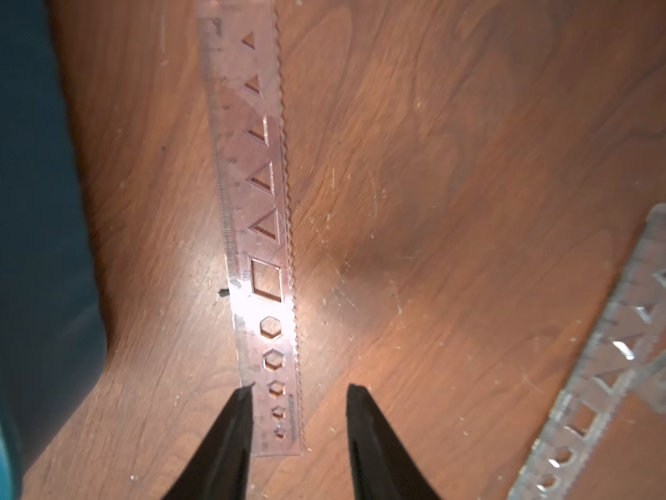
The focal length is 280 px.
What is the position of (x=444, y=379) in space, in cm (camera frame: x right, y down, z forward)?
(5.8, 6.4, 15.6)

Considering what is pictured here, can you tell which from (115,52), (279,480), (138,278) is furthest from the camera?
(279,480)

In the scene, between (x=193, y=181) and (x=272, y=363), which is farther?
(x=272, y=363)

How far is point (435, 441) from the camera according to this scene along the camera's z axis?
0.167m

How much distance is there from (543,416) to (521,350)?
4.5 cm

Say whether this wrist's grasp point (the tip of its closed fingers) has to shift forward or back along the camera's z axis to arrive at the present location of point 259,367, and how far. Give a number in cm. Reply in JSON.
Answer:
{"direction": "forward", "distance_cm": 4.9}

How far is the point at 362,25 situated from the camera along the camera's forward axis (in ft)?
0.358

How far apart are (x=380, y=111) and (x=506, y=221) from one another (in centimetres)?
7.4

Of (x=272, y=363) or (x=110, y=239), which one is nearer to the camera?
(x=110, y=239)

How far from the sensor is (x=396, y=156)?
0.123 m

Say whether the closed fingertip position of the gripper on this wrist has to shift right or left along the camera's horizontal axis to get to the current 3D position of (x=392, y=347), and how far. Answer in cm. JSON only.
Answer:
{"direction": "right", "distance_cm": 3.9}

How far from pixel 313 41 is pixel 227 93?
3.9cm

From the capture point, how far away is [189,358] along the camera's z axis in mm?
139

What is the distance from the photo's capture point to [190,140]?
0.113m

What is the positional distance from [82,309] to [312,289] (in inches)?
3.98

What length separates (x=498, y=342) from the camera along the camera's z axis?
0.153m

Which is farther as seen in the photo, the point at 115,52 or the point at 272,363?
the point at 272,363

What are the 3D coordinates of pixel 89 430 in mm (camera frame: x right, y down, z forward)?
(-137, 95, 145)

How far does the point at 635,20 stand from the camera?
12.0 cm

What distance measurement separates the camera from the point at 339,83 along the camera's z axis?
0.372 ft

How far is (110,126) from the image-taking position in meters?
0.108

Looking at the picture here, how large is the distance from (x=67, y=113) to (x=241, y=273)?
9.5 centimetres

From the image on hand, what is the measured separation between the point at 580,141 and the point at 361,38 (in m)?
0.102

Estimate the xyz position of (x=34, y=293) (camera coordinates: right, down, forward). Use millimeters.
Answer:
(-103, 14, 87)

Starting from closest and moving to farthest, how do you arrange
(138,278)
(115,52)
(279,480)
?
(115,52) < (138,278) < (279,480)

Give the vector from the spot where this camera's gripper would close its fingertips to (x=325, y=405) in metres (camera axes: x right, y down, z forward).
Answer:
(0.004, 0.029, 0.059)

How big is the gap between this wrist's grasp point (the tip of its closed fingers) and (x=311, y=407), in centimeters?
6.6
